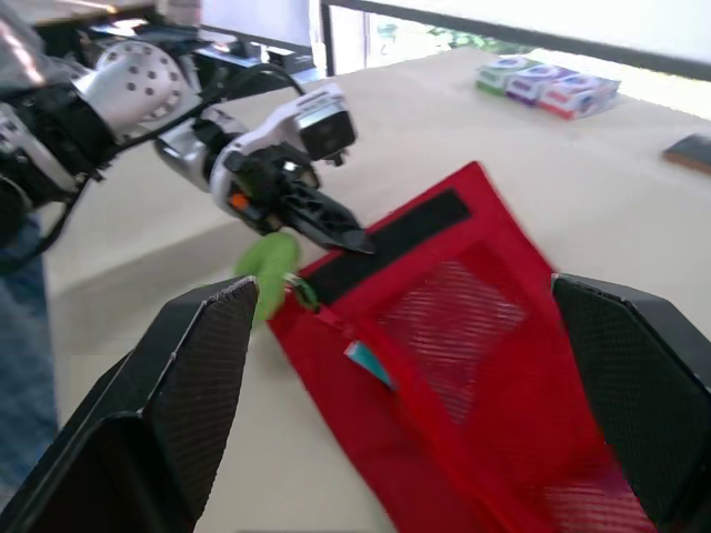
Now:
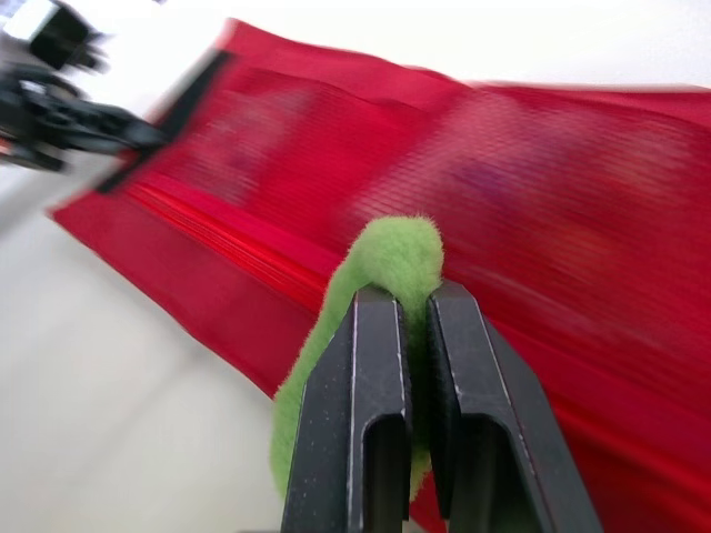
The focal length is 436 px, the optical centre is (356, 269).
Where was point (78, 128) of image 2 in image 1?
[308, 215]
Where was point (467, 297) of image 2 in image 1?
on the gripper
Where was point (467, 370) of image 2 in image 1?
on the gripper
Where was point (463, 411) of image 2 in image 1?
on the gripper
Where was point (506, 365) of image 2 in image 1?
on the gripper
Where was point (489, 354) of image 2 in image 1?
on the gripper
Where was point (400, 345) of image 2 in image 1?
on the gripper
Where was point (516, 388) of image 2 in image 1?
on the gripper
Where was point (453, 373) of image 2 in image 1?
on the gripper
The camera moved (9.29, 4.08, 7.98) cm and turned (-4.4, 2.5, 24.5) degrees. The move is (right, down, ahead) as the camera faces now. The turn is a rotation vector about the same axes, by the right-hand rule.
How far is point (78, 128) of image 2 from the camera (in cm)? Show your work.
Same point in image 1: (308, 215)
Lens distortion: small
Corrected for the turn = (308, 215) rotated by (4.4, -2.5, -24.5) degrees = (263, 211)
Disparity in x = 263 - 78 = 185 px
Pixels from centre = 263 - 356 = -93 px
Depth = (focal length × move right - pixels from centre × move ahead) / disparity = (436 × 9.29 - (-93) × 7.98) / 185 = (4050.44 - (-742.14)) / 185 = 4792.58 / 185 = 25.9 cm
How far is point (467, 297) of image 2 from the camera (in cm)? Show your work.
Same point in image 1: it moves with the camera, so can't triangulate
Depth ≈ 8.0 cm
